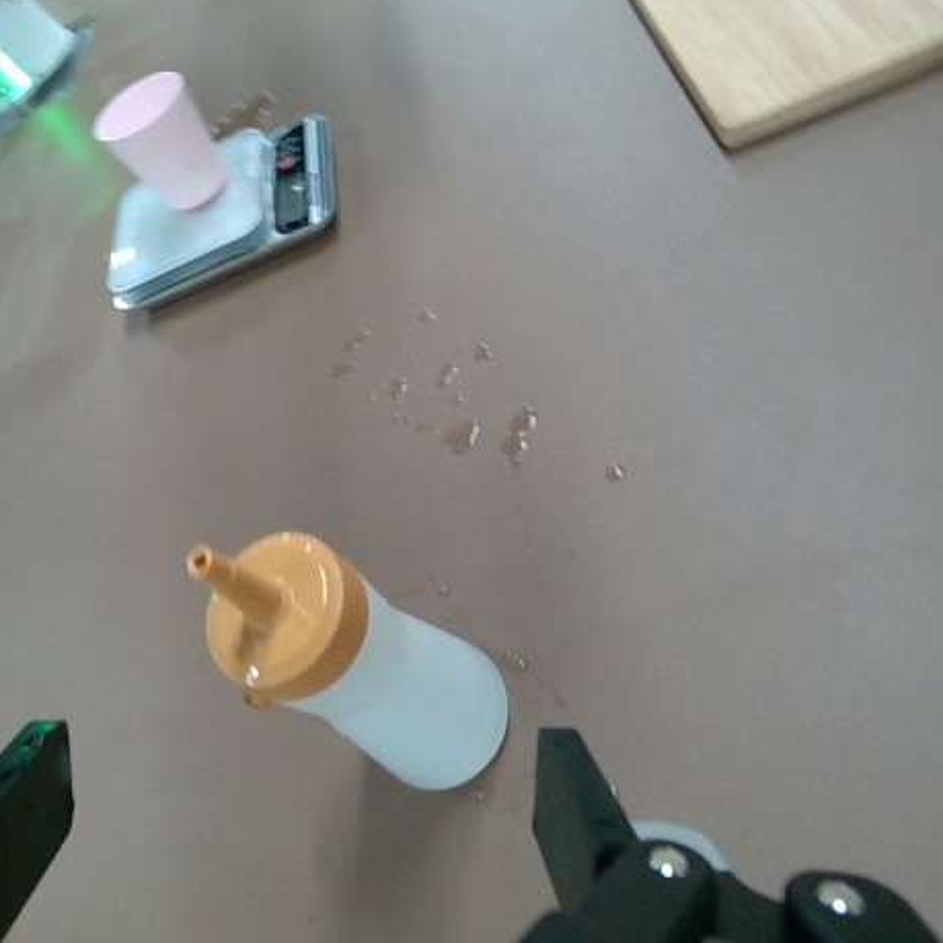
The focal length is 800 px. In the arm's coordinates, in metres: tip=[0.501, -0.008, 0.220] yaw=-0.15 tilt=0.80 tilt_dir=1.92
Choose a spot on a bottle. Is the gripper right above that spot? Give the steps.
Bottle: at (305, 633)
Spot straight below the gripper: (569, 842)
Offset right in the picture ≈ -0.037 m
Offset up in the picture ≈ 0.048 m
Picture right, in the arm's axes = (cos(yaw), sin(yaw)) = (cos(-0.15), sin(-0.15)) = (0.989, -0.149)
Picture up, in the arm's axes = (-sin(yaw), cos(yaw)) = (0.149, 0.989)
Move = offset right · picture right + offset up · picture up = -0.037 · (0.989, -0.149) + 0.048 · (0.149, 0.989) = (-0.029, 0.053) m
Target = tip + move = (0.501, -0.008) + (-0.029, 0.053) = (0.472, 0.045) m
Distance to move = √((-0.029)² + 0.053²) = 0.060 m
Lined up (within 0.02 m)? 0.060 ≥ 0.02, so no
